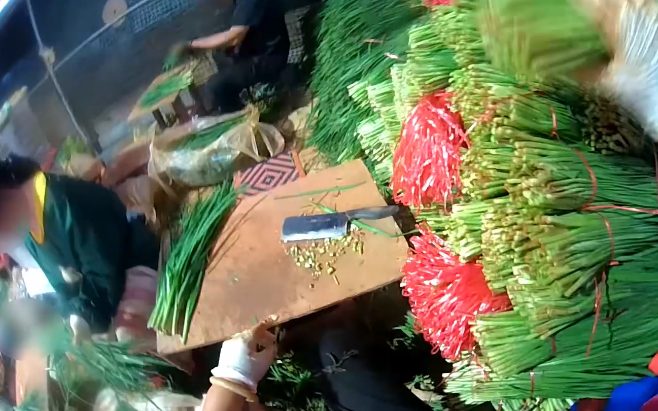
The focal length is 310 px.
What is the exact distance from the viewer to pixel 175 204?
1550mm

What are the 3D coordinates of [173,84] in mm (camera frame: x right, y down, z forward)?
(-1072, -762, 1775)

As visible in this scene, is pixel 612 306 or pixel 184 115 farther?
pixel 184 115

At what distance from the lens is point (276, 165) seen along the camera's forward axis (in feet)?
3.71

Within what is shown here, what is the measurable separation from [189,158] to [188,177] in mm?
96

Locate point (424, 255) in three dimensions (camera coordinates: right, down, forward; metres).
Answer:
(0.168, 0.090, 0.533)

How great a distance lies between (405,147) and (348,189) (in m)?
0.28

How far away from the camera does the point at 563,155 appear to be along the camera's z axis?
0.976 ft

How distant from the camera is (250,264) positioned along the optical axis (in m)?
0.73

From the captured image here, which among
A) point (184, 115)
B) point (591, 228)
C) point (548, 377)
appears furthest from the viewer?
point (184, 115)

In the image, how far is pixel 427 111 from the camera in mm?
526

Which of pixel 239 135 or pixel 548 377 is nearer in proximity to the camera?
pixel 548 377

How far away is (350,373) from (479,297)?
24.3 centimetres

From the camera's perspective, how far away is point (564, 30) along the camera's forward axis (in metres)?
0.16

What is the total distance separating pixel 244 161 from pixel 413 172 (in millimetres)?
1070

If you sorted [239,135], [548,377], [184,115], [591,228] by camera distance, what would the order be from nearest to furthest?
[591,228] → [548,377] → [239,135] → [184,115]

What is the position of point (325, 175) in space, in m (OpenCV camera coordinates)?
(-0.010, -0.084, 0.883)

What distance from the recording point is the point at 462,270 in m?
0.49

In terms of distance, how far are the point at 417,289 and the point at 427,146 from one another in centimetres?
25.5

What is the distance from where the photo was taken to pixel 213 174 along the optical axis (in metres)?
1.49

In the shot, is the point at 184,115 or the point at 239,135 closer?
the point at 239,135

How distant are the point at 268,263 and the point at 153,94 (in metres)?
1.67

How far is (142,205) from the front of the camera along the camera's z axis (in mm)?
1495
